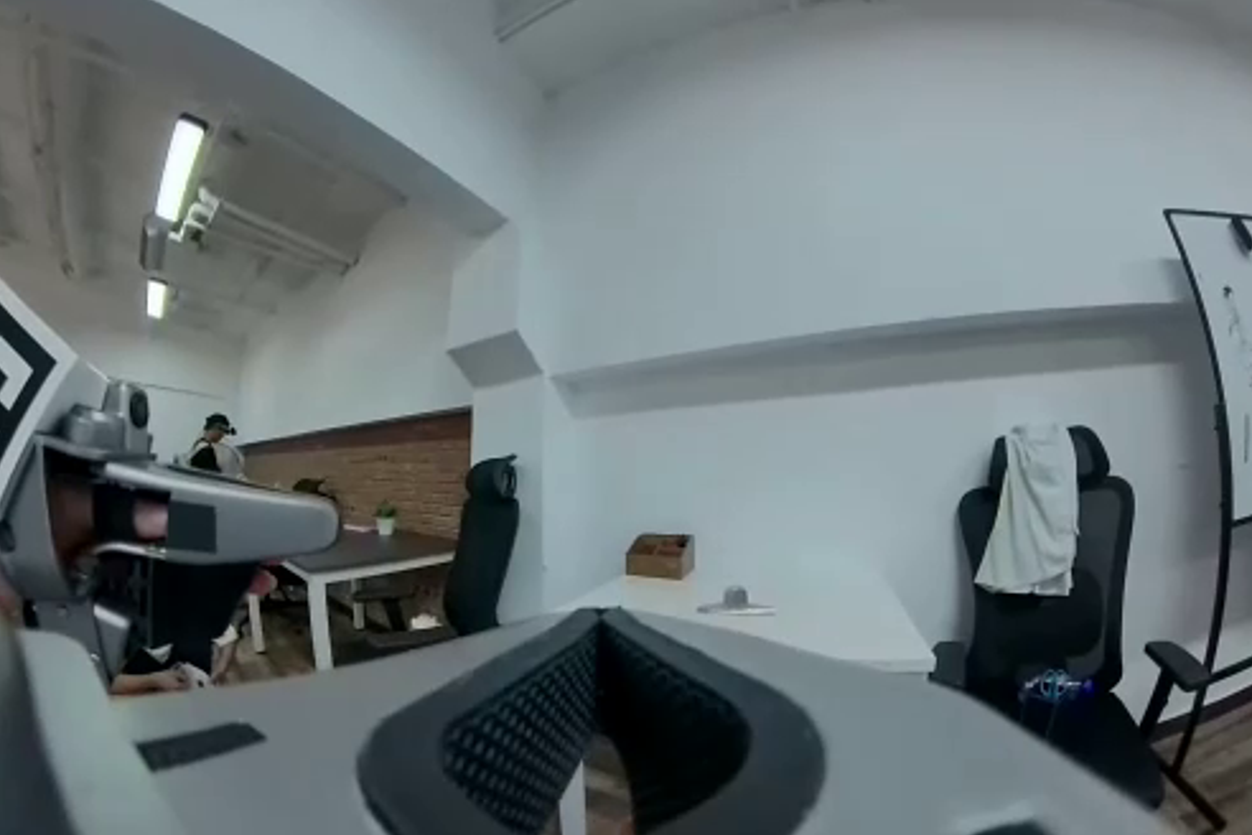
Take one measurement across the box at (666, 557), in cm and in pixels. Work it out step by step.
Actual size ~ 22.1 cm
Opposite edges: (627, 557), (693, 557)
Size in pixels = 693 - 627 = 66 px
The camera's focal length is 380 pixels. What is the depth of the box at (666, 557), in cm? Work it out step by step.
Depth = focal length * actual size / size in pixels = 380 * 22.1 / 66 = 127.2 cm
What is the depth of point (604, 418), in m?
1.58
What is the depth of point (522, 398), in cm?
155.6
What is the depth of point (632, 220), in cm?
143.3
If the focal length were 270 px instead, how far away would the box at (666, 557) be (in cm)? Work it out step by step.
Depth = focal length * actual size / size in pixels = 270 * 22.1 / 66 = 90.4 cm
